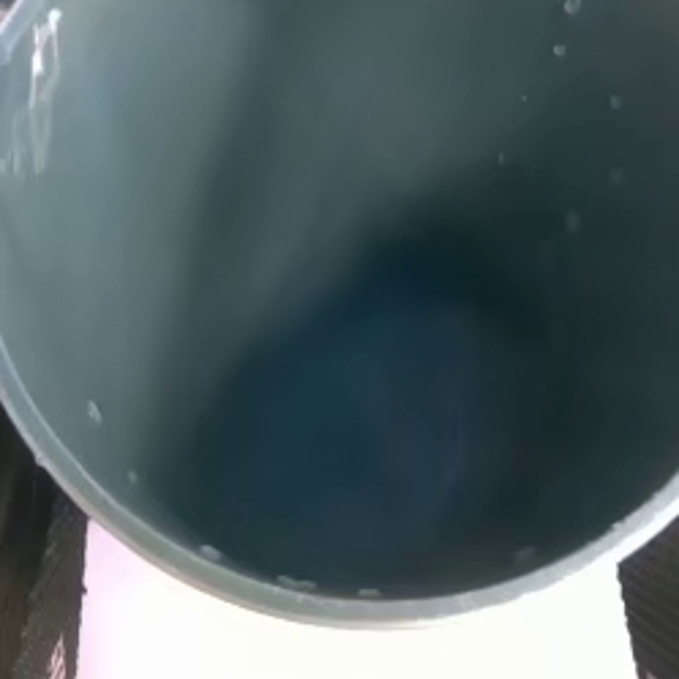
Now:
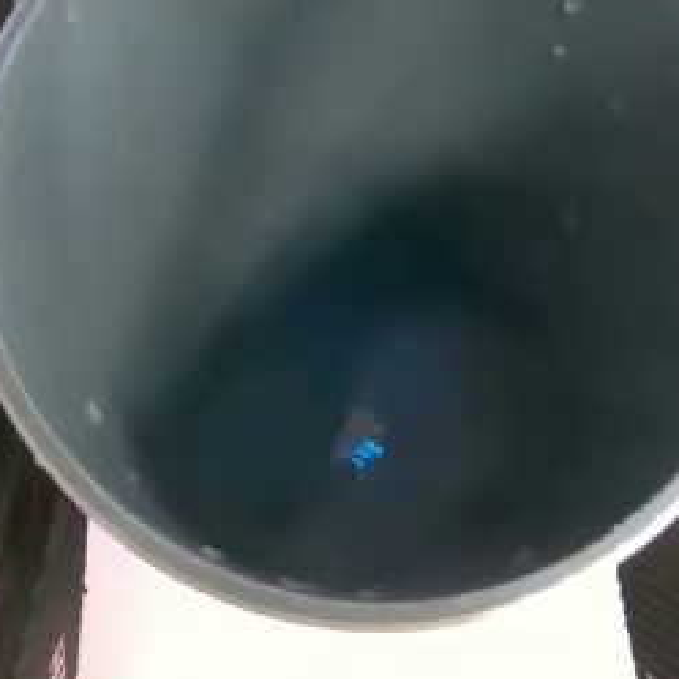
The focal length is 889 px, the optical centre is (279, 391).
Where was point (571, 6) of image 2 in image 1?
on the gripper
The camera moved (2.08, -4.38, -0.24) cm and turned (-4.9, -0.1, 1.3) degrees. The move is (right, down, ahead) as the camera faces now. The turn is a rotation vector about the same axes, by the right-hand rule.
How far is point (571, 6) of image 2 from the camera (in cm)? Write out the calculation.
Match in image 1: it moves with the camera, so can't triangulate
Depth: about 9.2 cm
